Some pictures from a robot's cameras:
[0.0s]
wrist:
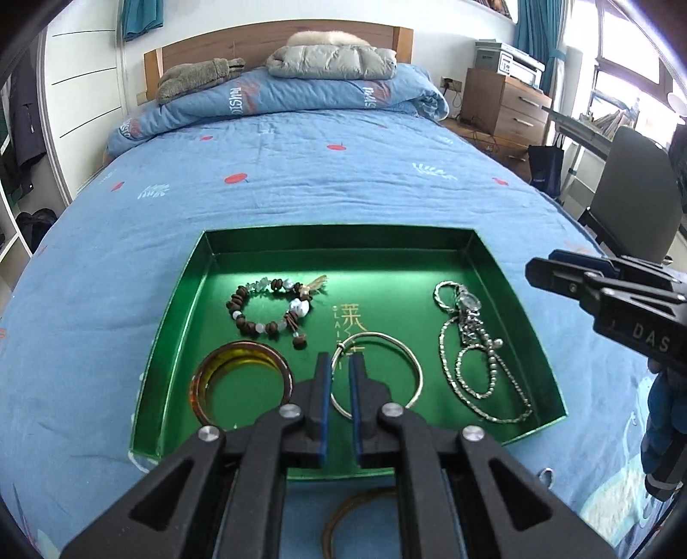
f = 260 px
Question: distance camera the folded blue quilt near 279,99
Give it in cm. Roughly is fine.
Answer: 82cm.

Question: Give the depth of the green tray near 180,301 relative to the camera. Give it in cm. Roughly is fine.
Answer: 20cm.

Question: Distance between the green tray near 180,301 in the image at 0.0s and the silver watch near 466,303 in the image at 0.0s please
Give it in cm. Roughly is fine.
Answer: 25cm.

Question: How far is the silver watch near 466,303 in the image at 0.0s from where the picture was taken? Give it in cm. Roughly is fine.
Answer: 22cm.

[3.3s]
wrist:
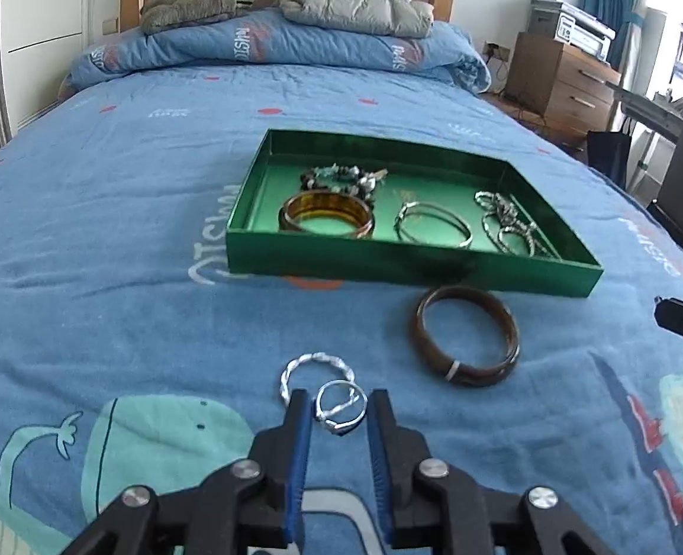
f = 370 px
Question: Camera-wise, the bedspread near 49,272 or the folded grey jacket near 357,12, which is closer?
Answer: The bedspread.

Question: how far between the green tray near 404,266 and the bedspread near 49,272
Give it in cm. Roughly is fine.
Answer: 28cm.

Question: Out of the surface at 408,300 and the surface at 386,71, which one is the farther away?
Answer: The surface at 386,71.

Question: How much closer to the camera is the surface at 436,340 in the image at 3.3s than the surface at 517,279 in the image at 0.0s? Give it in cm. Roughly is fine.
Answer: 5cm.

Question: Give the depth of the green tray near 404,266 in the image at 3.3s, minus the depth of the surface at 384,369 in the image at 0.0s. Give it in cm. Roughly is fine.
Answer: 5cm.

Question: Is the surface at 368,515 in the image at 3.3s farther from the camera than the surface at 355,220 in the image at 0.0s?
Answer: No.

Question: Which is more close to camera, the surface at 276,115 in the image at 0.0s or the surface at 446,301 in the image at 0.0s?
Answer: The surface at 446,301 in the image at 0.0s.

